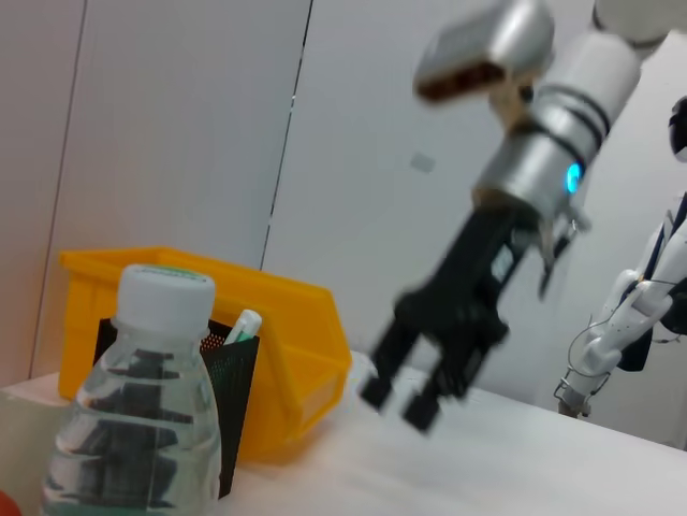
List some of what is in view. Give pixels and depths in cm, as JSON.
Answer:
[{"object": "desk", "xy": [483, 462], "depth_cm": 59.5}]

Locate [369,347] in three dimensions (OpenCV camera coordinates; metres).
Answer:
(0.046, 0.120, 0.901)

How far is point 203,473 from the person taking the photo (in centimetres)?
22.4

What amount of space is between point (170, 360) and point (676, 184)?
2484 mm

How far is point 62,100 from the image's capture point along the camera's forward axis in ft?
1.73

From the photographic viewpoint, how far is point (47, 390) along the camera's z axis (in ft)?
1.82

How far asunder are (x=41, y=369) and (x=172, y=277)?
424mm

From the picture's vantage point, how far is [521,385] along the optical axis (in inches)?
33.15

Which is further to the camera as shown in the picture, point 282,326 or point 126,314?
point 282,326

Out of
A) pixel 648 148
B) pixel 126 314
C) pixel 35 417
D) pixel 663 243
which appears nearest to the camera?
pixel 126 314

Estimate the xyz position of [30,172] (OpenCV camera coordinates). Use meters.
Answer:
(-0.237, -0.069, 0.513)

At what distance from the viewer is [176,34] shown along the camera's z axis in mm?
638

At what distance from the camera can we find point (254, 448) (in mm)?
490

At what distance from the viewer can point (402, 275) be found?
88.0 cm

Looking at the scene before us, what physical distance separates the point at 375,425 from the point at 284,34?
504 mm

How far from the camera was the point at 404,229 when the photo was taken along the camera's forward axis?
2.868 feet

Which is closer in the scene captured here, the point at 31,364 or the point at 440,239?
the point at 31,364

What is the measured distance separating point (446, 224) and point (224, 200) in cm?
28.7
